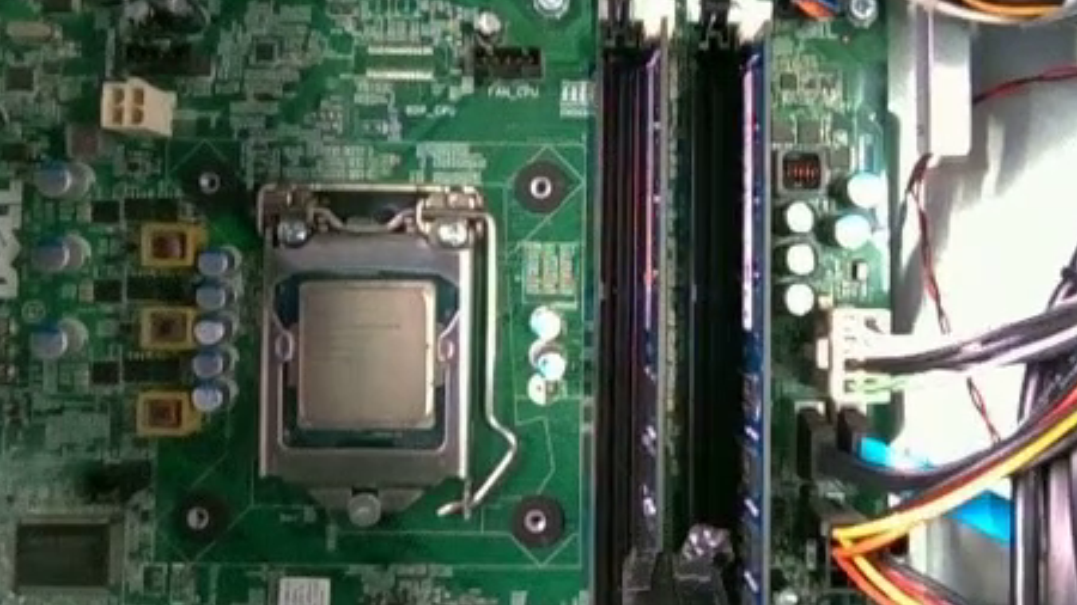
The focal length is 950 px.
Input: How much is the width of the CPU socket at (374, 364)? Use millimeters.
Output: 49
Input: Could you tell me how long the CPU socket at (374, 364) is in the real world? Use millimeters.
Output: 70
